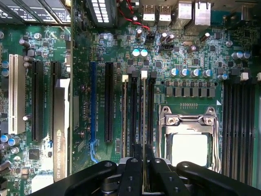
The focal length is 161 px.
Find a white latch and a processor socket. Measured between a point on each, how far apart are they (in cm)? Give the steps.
White latch: at (144, 74), depth ≈ 17.2 cm
Processor socket: at (189, 137), depth ≈ 18.8 cm
Gap in the image plane ≈ 9.0 cm
Depth gap = 18.8 - 17.2 = 1.6 cm
Distance = √(gap in the image plane² + depth gap²) = √(9.0² + 1.6²) = 9.1 cm
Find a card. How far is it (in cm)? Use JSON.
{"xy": [60, 135], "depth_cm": 11.9}
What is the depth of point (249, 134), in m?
0.196
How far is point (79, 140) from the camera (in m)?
0.136
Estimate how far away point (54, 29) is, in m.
0.186
